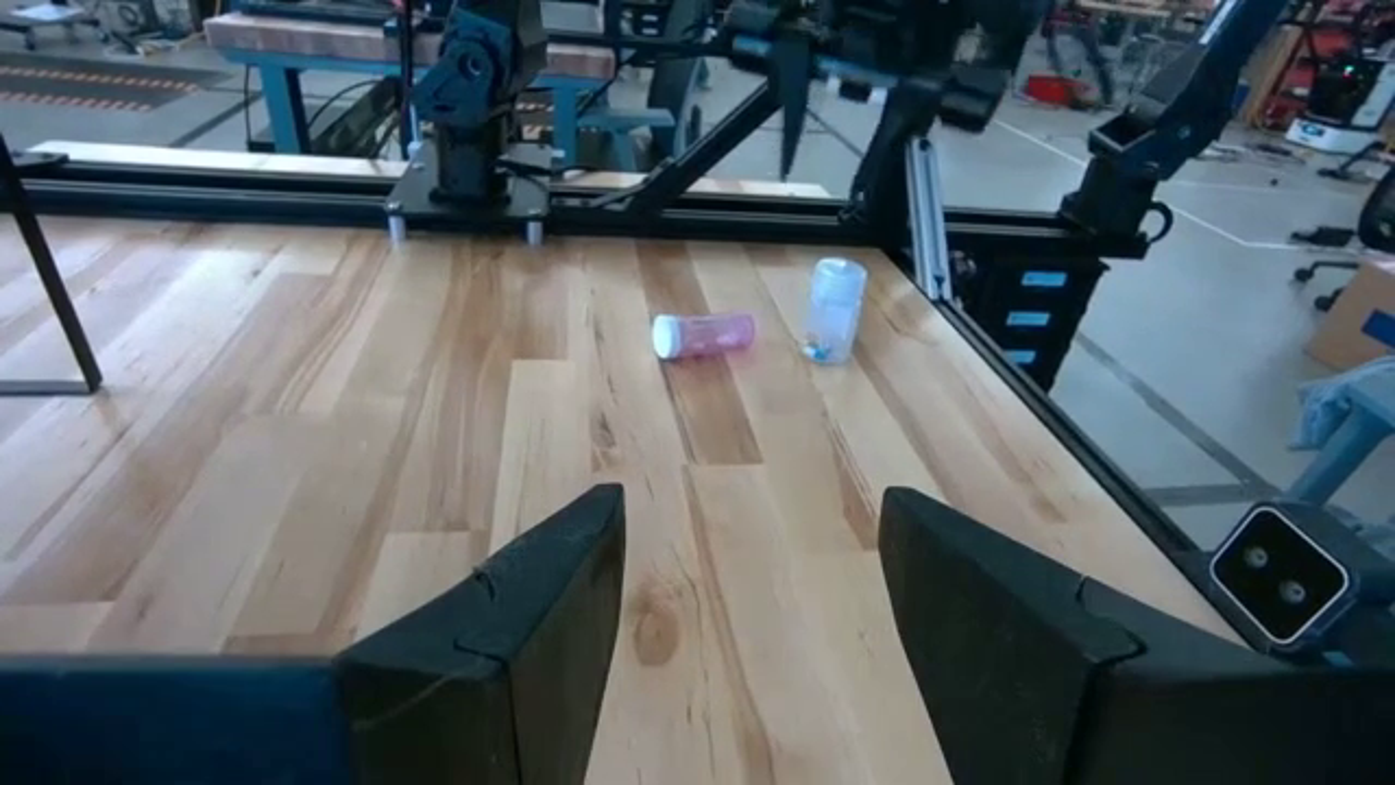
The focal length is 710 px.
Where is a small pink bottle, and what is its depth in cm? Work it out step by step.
Location: (689, 336)
Endpoints: (652, 336), (753, 336)
Size in the image = 753 - 652 = 101 px
Actual size ≈ 6.6 cm
Depth = focal length × actual size / size in the image = 710 × 6.6 / 101 = 46.4 cm
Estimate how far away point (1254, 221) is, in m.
3.64
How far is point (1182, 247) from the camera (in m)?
3.46
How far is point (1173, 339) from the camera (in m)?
2.55
